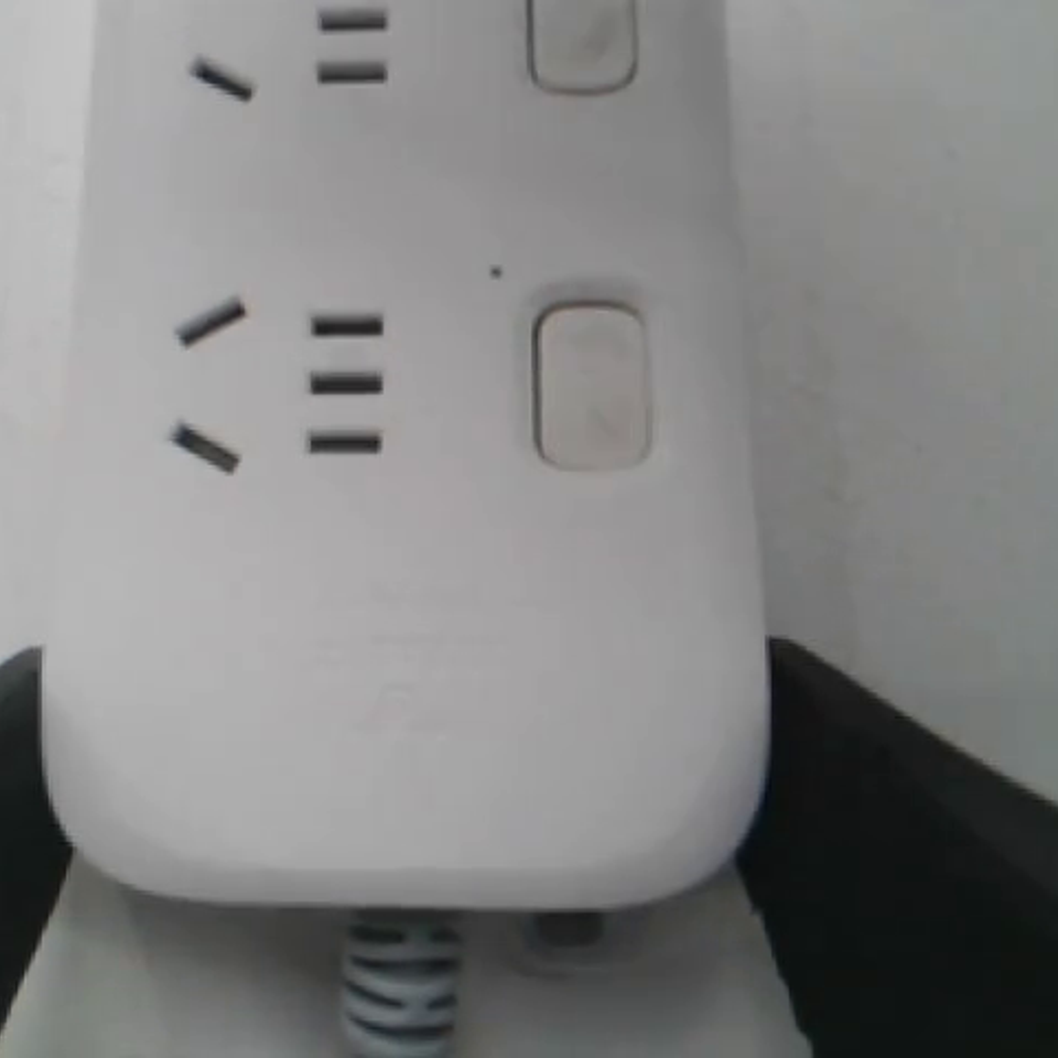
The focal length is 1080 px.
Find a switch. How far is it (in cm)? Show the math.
Pixel: (589, 347)
Edges: (594, 305), (594, 470)
Apparent span = 470 - 305 = 165 px
True span: about 1.7 cm
Depth = focal length * true span / apparent span = 1080 * 1.7 / 165 = 11.1 cm
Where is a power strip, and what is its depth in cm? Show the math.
Pixel: (408, 629)
Edges: (62, 454), (746, 454)
Apparent span = 746 - 62 = 684 px
True span: about 7.0 cm
Depth = focal length * true span / apparent span = 1080 * 7.0 / 684 = 11.1 cm
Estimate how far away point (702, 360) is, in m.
0.110
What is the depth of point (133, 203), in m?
0.120
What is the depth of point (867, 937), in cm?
9.4
